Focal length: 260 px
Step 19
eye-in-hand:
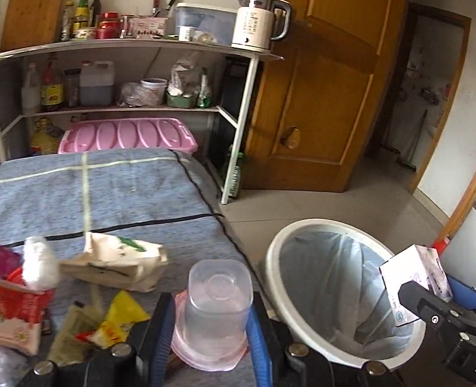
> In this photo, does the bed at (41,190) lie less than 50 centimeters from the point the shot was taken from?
yes
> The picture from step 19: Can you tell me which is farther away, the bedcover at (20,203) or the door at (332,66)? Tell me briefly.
It would be the door.
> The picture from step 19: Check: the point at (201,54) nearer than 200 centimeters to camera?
yes
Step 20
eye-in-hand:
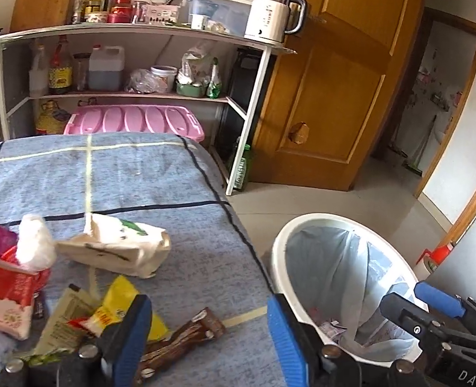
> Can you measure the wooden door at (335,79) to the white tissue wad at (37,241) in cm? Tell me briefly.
It comes to 135.5 centimeters.
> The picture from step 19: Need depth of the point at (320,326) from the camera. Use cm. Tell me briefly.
The point at (320,326) sits about 40.1 centimeters away.
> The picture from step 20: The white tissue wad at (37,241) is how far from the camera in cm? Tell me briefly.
The white tissue wad at (37,241) sits about 13.5 centimeters away.
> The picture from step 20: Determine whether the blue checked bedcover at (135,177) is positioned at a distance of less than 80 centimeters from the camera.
yes
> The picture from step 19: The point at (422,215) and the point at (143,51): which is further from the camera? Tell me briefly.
I'd go with the point at (422,215).
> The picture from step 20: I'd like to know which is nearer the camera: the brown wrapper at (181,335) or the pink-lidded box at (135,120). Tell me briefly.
Should be the brown wrapper.
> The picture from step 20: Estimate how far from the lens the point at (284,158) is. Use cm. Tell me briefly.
I'd say 138.1 centimeters.
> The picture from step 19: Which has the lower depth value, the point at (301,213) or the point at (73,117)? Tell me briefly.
The point at (73,117) is closer to the camera.
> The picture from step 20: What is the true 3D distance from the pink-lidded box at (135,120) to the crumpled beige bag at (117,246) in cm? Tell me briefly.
92.5 centimeters or so.
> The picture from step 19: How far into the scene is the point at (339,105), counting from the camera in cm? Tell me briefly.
Roughly 131.0 centimeters from the viewpoint.
